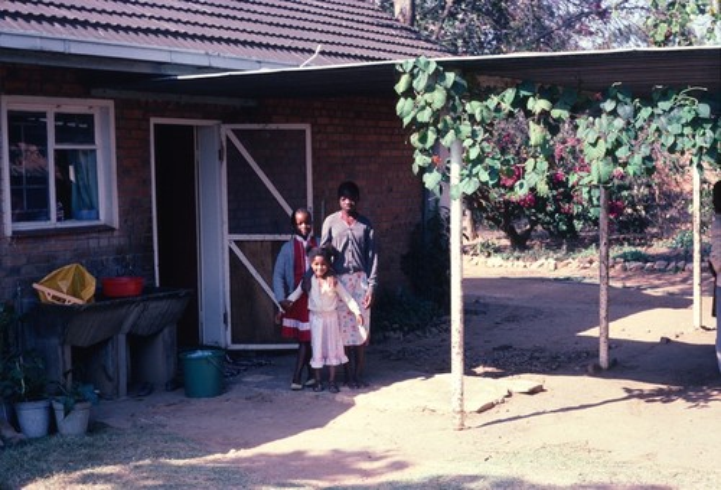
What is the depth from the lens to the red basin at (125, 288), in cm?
839.8
